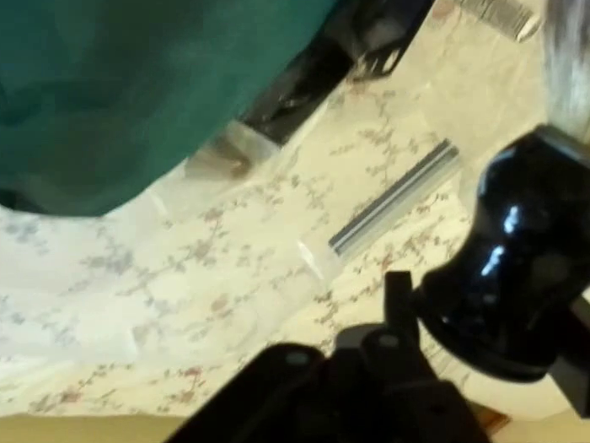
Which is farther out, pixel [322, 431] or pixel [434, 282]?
Pixel [434, 282].

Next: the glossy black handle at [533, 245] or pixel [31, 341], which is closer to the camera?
The glossy black handle at [533, 245].

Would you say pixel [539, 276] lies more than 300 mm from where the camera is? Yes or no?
No.

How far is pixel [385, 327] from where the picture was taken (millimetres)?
Roughly 130 mm.

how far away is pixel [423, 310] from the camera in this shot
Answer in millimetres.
Roughly 145 mm.

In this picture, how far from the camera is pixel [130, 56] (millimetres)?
Roughly 238 mm.

